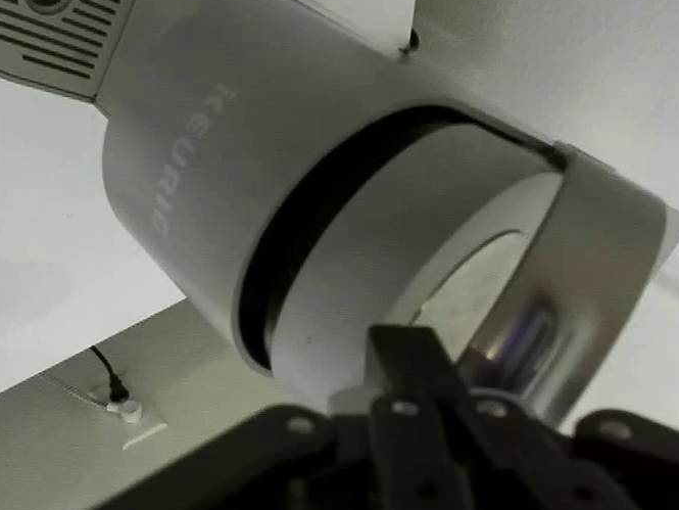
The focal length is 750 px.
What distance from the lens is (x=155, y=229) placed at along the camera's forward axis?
0.26 m

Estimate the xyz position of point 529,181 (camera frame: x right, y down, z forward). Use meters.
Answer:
(0.051, -0.020, 0.209)

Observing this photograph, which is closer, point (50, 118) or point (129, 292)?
point (50, 118)

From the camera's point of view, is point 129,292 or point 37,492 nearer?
point 129,292

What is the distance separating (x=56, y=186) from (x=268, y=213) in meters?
0.33

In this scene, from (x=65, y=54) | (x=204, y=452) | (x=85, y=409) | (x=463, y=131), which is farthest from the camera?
(x=85, y=409)

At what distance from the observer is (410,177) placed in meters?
0.21

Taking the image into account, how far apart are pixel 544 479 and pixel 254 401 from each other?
106.5 cm

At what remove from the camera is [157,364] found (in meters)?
1.10

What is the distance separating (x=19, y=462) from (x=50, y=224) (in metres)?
0.60

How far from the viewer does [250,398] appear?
1135 millimetres

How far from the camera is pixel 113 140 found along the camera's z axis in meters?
0.27

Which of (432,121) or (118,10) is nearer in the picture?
(432,121)

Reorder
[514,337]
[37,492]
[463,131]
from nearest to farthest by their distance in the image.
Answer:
[514,337], [463,131], [37,492]

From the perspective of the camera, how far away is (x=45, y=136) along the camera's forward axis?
468mm

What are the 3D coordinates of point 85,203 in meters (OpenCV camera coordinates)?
(-0.180, -0.036, 0.519)

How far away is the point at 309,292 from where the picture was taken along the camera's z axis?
214 millimetres

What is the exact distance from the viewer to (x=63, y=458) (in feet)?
3.26

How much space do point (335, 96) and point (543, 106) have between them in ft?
2.13

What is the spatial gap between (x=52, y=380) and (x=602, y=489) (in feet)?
3.43

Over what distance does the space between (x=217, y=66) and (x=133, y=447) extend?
0.89 metres

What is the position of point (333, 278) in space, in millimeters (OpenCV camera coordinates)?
(-2, 7, 209)

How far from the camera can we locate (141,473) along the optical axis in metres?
1.03
